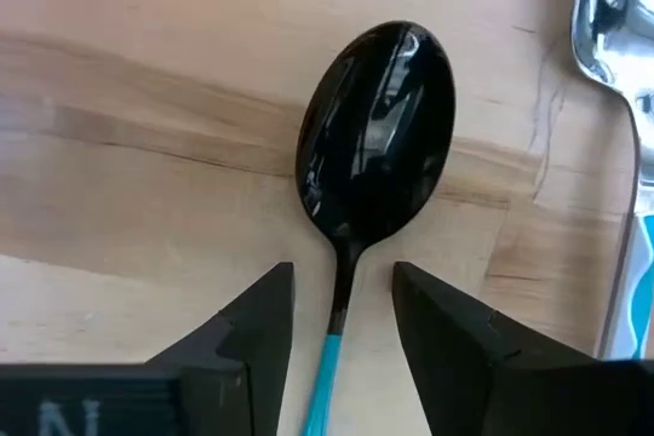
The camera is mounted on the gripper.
Operator: Is it wrong to say that the silver spoon at (x=640, y=182) sits right of the dark spoon at (x=378, y=121) from the camera's point of view?
[A] no
[B] yes
Robot: [A]
Operator: If this photo were mirrored horizontally, would the dark spoon at (x=378, y=121) appear to the right or left of the silver spoon at (x=640, y=182)?
[A] left
[B] right
Robot: [B]
